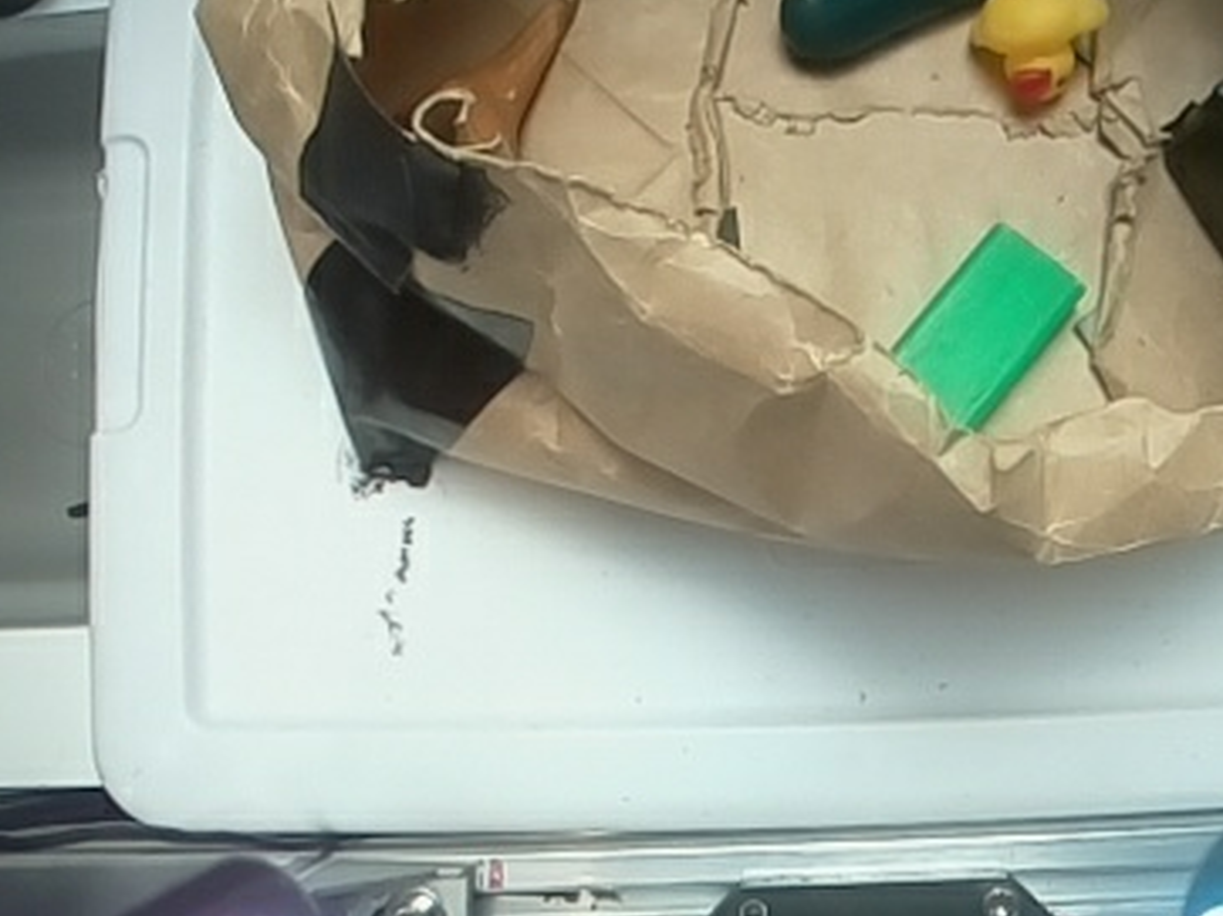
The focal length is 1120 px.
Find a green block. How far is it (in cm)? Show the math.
Location: (991, 322)
Endpoints: (939, 288), (1032, 366)
Apparent size = √((1032 − 939)² + (366 − 288)²) = 121 px
Actual size ≈ 3.1 cm
Depth = focal length × actual size ÷ apparent size = 1120 × 3.1 ÷ 121 = 28.7 cm
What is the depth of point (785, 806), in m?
0.292
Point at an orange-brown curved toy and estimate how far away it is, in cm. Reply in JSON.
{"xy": [515, 55], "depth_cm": 29.8}
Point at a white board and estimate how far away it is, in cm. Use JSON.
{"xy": [815, 687], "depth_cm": 29.5}
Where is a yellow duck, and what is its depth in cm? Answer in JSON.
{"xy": [1042, 35], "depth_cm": 28.0}
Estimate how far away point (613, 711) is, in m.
0.296
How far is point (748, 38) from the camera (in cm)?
30.6
